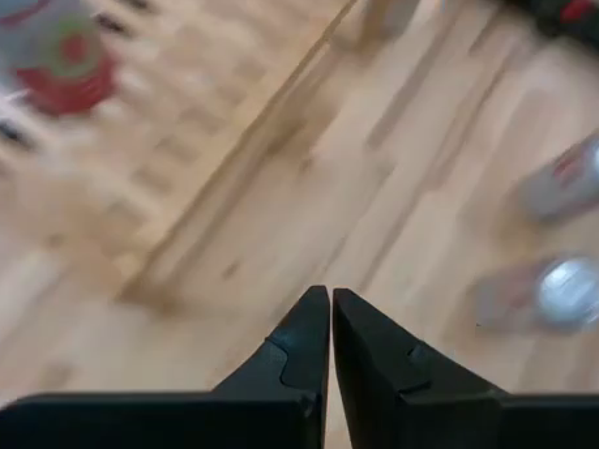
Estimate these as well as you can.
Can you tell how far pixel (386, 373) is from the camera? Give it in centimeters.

6.3 centimeters from the camera.

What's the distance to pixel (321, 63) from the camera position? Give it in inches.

Close to 20.2 inches.

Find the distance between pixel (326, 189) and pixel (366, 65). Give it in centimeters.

Straight line: 16.9 centimeters.

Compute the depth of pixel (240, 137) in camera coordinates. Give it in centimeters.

Around 29.6 centimeters.

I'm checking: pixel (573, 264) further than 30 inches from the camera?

No.

